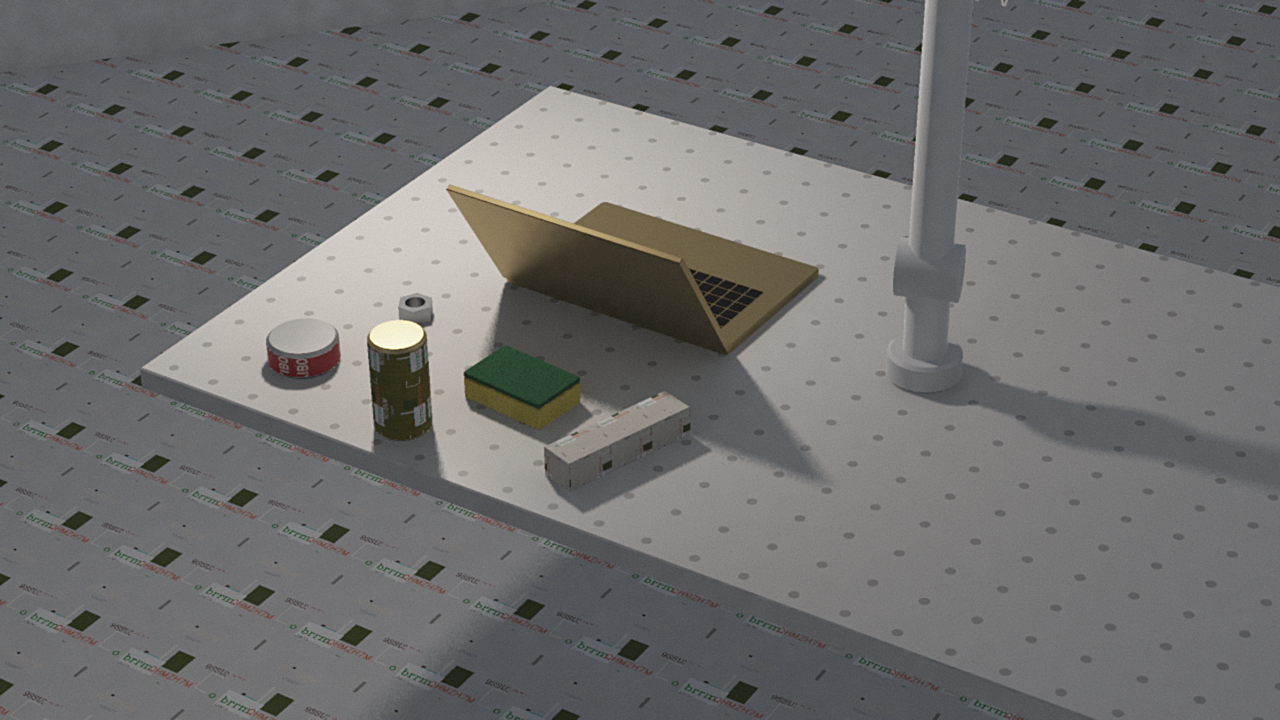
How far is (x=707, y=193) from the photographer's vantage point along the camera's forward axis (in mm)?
3329

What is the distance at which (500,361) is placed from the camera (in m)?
2.93

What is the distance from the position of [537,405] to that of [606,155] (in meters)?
0.66

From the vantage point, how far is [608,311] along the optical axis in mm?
3065

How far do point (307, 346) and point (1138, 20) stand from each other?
3276 mm

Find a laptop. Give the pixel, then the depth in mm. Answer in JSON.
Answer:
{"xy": [638, 270], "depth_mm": 2904}

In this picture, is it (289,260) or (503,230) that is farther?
(289,260)

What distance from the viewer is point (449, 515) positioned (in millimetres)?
4206

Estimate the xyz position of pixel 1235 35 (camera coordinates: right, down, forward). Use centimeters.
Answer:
(132.4, -72.2, 569.9)

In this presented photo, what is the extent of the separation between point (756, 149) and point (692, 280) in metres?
0.60

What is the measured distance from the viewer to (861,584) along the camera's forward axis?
8.616 ft

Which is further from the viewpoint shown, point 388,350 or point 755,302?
point 755,302

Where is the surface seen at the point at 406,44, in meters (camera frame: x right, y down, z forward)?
(-0.520, -0.703, 5.713)

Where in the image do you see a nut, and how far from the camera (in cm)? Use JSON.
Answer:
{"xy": [415, 308], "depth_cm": 305.6}

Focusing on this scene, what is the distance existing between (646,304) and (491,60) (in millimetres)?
2742

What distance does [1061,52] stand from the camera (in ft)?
18.50

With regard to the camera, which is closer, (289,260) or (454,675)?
(454,675)

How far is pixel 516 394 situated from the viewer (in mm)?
2869

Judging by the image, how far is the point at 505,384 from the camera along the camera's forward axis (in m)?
2.89
